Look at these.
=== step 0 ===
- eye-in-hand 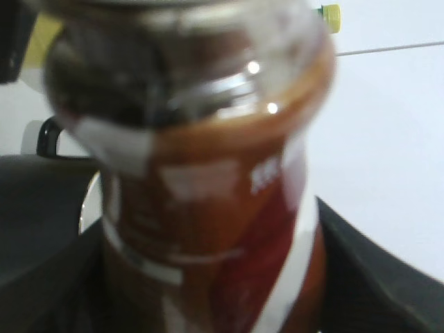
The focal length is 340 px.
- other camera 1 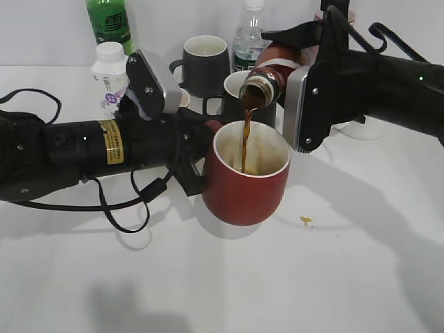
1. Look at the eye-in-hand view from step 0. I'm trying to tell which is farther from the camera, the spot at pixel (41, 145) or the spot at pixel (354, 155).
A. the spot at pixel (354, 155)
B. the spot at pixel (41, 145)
A.
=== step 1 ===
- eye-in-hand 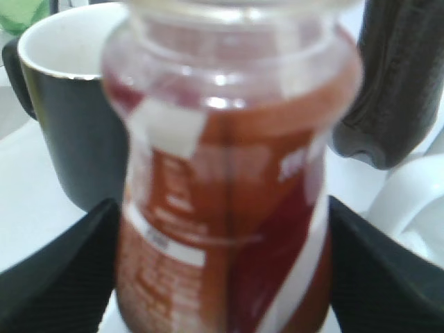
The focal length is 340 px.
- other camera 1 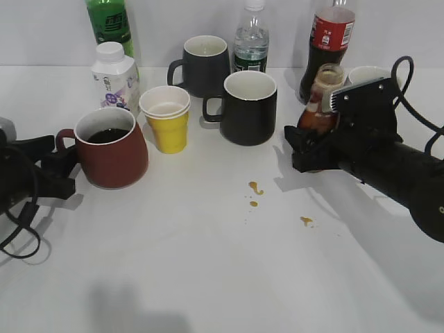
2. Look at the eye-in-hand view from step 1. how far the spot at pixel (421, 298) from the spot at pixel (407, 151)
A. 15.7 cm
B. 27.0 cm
A.
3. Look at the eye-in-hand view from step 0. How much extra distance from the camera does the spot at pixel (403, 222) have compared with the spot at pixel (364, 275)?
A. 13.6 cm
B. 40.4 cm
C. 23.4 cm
C.
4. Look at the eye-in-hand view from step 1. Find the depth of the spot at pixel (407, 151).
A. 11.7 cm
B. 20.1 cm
B.
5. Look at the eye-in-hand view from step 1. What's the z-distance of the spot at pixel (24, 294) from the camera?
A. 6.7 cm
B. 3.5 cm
A.
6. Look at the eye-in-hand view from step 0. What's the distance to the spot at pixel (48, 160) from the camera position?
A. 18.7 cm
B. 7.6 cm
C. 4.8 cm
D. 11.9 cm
A.
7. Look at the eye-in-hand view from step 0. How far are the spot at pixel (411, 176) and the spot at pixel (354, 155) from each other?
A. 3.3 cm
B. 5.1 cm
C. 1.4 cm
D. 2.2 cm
B.
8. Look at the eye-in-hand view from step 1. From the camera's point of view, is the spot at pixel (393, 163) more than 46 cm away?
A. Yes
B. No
B.
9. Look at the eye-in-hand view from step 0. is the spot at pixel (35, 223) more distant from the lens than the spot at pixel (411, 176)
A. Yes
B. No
B.
